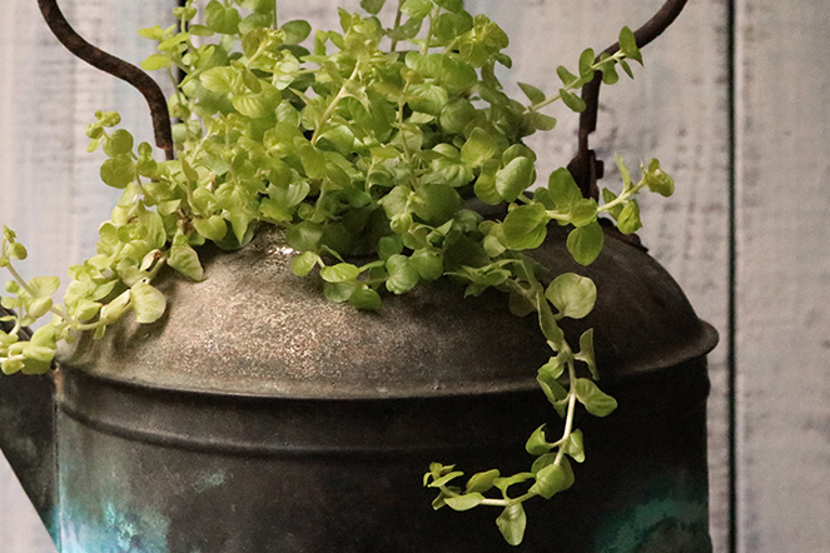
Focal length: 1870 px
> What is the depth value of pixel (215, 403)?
around 56.9 cm
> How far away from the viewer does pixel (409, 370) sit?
around 56.3 cm
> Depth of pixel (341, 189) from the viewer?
around 58.9 cm
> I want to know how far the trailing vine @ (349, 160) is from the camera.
around 60.5 cm
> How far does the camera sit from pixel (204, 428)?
around 57.1 cm
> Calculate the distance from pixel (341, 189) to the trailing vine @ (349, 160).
around 1.9 cm
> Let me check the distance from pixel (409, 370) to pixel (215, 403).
around 6.0 cm
